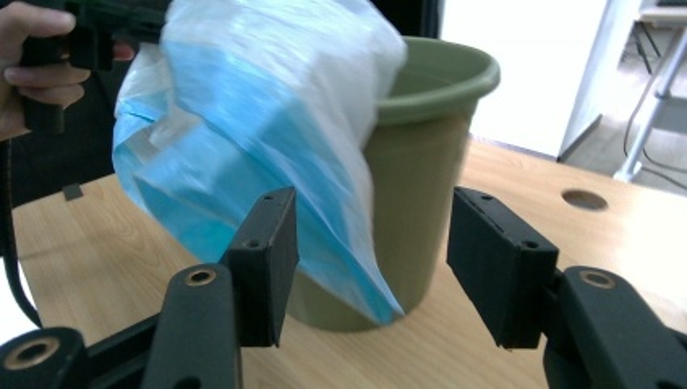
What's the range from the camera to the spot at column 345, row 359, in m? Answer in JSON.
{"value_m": 0.268}

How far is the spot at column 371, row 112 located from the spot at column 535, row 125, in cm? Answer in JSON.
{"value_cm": 183.4}

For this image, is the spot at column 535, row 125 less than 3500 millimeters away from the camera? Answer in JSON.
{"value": true}

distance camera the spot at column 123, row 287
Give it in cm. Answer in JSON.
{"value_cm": 34.0}

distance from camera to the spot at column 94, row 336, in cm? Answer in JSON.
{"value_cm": 29.4}

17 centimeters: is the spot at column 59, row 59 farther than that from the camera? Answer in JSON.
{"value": true}

